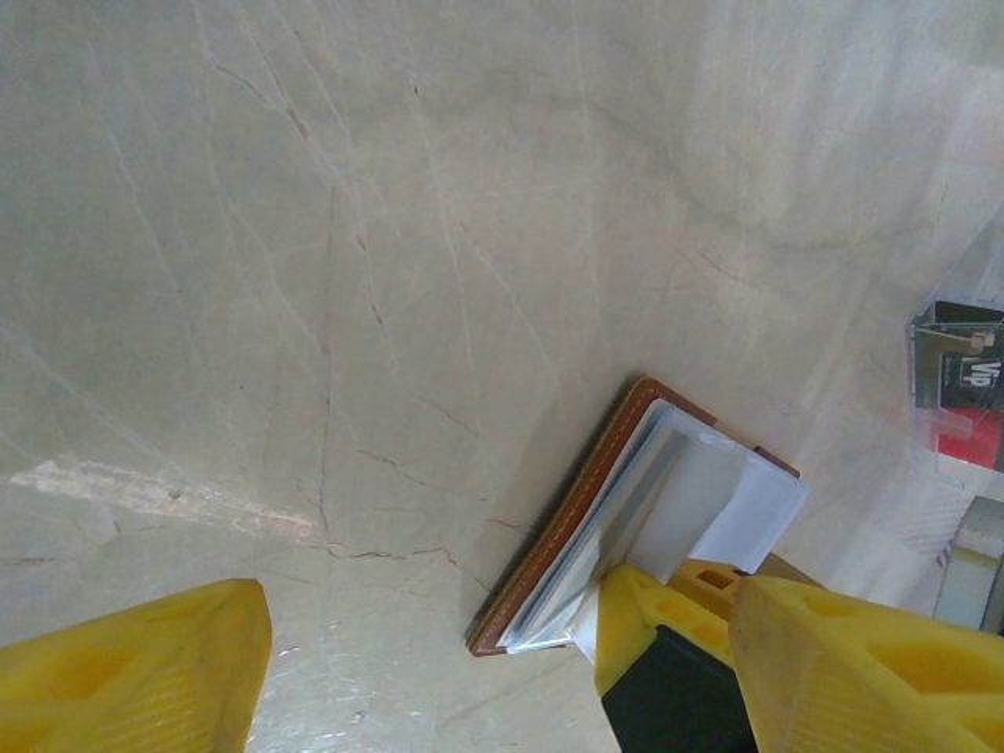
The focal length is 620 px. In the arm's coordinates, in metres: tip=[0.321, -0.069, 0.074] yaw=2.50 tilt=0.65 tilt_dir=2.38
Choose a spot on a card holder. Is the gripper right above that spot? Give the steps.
Card holder: at (552, 527)
Going straight down, the gripper lands at: (336, 436)
Error right in the picture ~ 0.060 m
Error up in the picture ~ -0.057 m
Picture right, in the arm's axes = (cos(yaw), sin(yaw)) = (cos(2.50), sin(2.50)) = (-0.801, 0.598)
Picture up, in the arm's axes = (-sin(yaw), cos(yaw)) = (-0.598, -0.801)
Move = error right * picture right + error up * picture up = 0.060 * (-0.801, 0.598) + (-0.057) * (-0.598, -0.801) = (-0.014, 0.082) m
New position = tip + move = (0.321, -0.069) + (-0.014, 0.082) = (0.307, 0.013) m
Distance to move = sqrt((-0.014)**2 + 0.082**2) = 0.083 m
Lined up (within 0.02 m)? 0.083 >= 0.02, so no
